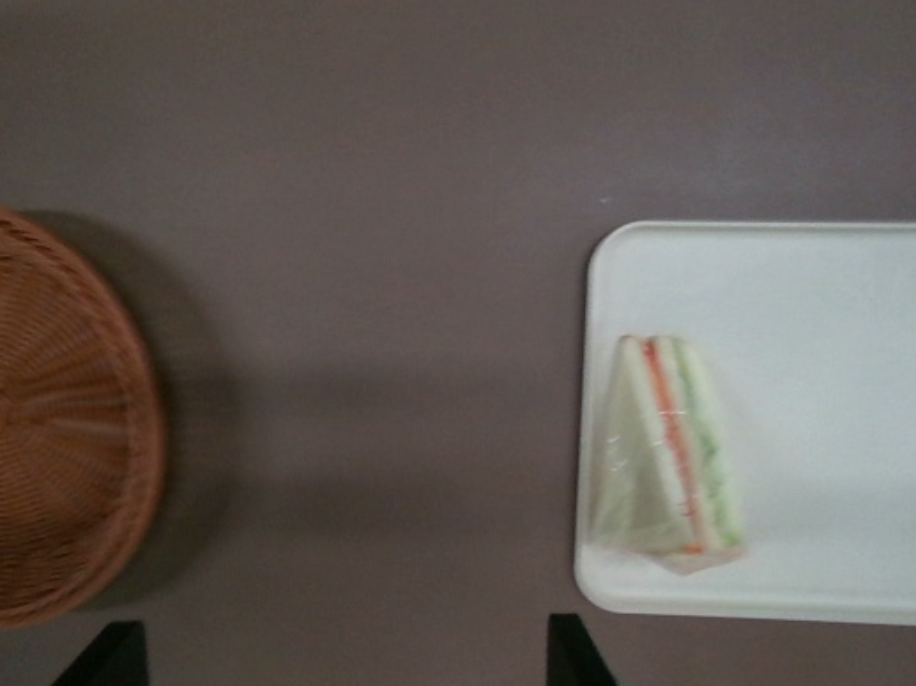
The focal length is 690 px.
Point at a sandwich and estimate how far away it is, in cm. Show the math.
Pixel: (674, 457)
Edge pixels: (593, 455), (725, 455)
Size in the image = 725 - 593 = 132 px
Actual size: about 8.8 cm
Distance from the camera = focal length * actual size / size in the image = 690 * 8.8 / 132 = 46.0 cm
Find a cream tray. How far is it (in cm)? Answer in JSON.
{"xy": [865, 347], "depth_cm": 44.3}
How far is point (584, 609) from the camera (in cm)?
49.1
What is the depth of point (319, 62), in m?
0.44
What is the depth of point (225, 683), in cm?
52.7
